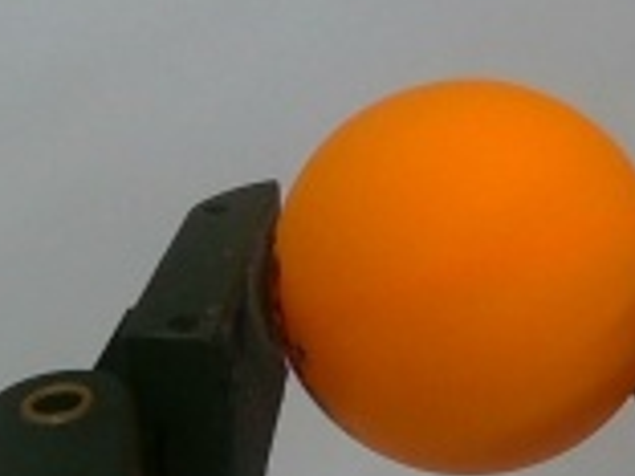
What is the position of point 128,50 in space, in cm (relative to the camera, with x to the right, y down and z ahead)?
(-6.7, -6.6, 31.8)

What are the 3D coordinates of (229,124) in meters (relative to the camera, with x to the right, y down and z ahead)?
(-0.030, -0.039, 0.305)

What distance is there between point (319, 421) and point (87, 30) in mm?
165

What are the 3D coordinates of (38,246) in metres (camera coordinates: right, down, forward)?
(-0.086, 0.003, 0.279)

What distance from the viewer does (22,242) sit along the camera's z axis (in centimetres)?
28.0

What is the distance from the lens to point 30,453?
62 mm

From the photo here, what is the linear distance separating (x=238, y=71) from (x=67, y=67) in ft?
0.194

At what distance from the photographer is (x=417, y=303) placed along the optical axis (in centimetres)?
7.5

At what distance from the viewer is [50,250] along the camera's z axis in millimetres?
279

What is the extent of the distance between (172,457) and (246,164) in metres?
0.228

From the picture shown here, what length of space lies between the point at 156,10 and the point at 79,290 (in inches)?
4.50

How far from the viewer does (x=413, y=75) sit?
0.320m

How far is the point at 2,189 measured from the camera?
0.289 meters

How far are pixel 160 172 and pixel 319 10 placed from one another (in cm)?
9.1

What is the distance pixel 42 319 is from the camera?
0.268m

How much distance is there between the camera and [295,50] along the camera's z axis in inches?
12.69

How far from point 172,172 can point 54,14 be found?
81 millimetres

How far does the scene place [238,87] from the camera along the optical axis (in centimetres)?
31.3
